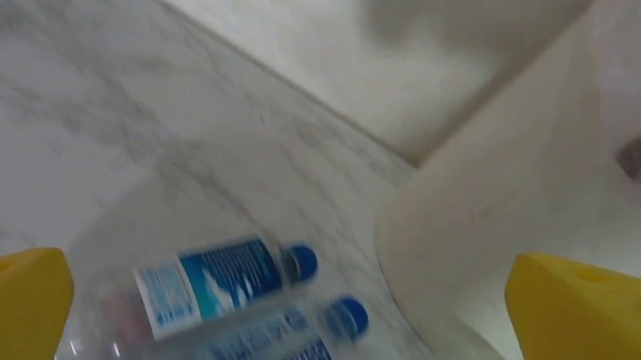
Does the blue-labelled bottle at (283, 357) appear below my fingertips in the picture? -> yes
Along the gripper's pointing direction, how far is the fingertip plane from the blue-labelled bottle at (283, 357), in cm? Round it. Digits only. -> 8
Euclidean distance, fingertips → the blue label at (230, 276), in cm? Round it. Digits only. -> 18
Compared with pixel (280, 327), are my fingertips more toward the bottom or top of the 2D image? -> top
